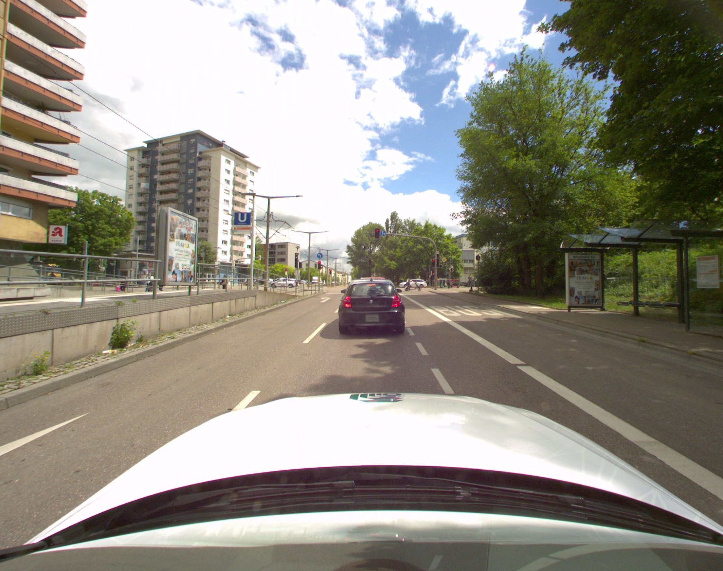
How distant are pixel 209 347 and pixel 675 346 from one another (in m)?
9.09

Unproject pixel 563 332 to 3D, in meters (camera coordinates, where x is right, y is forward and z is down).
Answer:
(5.21, 8.04, 1.18)

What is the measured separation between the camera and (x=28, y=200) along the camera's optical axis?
2514cm

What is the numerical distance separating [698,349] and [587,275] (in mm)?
7088

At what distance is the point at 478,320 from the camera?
10.3m

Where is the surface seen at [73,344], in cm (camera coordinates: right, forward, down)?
(-470, 538, 94)

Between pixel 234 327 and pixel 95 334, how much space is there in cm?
393

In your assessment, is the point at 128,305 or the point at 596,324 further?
the point at 596,324

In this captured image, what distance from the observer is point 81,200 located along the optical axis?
1321 inches

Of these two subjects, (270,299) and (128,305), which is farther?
(270,299)

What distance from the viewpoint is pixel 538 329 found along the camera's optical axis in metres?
8.54

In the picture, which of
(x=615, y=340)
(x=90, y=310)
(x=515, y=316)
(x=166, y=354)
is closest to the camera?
(x=90, y=310)

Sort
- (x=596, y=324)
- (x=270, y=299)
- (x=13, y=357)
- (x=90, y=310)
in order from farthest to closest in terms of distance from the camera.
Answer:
(x=270, y=299) → (x=596, y=324) → (x=90, y=310) → (x=13, y=357)

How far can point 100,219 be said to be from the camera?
35.7 metres

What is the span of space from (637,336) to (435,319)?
527cm

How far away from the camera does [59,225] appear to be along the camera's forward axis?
31.7 meters

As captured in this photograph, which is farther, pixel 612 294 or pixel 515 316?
pixel 612 294

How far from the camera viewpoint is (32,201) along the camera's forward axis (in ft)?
83.8

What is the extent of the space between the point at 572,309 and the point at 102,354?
47.6ft

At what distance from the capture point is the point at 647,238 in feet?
28.7

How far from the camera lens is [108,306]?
6103mm

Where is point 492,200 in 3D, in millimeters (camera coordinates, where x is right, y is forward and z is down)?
(8501, 20141, -5459)

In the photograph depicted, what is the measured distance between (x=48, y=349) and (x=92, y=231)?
3954 cm
